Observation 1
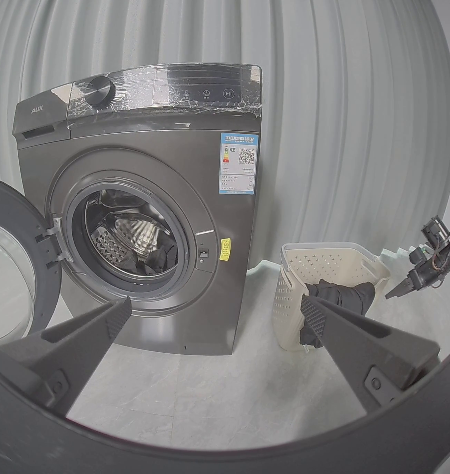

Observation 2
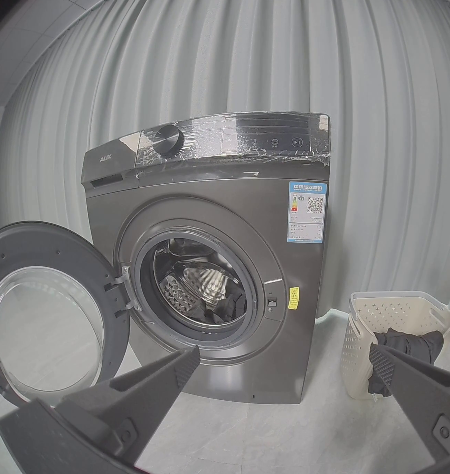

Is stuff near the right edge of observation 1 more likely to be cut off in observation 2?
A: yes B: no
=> A
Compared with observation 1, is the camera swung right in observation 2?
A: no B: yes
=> A
